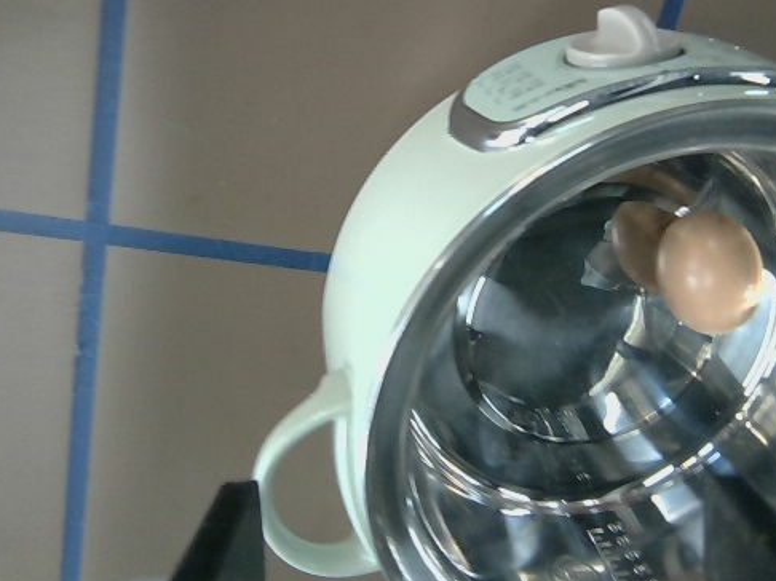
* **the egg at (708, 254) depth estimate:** 29.5 cm.
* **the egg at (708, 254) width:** 4.0 cm.
